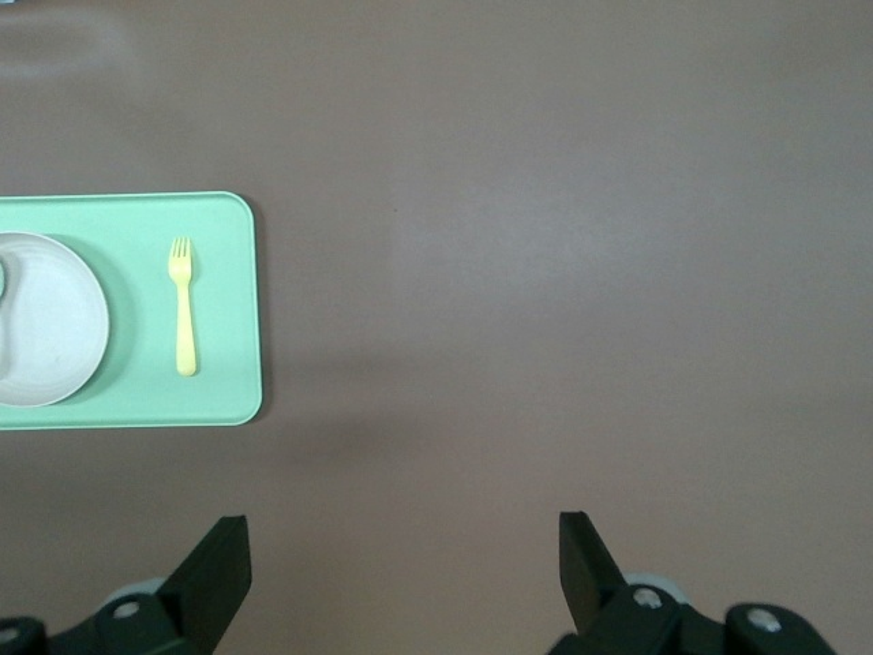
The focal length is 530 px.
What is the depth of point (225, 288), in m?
0.601
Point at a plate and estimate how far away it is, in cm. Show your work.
Pixel: (55, 319)
Opposite edges: (55, 240), (55, 401)
Apparent span = 401 - 240 = 161 px
True span ~ 18.5 cm
Depth = focal length * true span / apparent span = 530 * 18.5 / 161 = 60.9 cm
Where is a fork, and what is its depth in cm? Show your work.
Pixel: (183, 309)
Opposite edges: (179, 238), (185, 375)
Apparent span = sqrt((185 - 179)**2 + (375 - 238)**2) = 137 px
True span ~ 15.7 cm
Depth = focal length * true span / apparent span = 530 * 15.7 / 137 = 60.7 cm
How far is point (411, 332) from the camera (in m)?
0.606
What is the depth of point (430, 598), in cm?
63.2
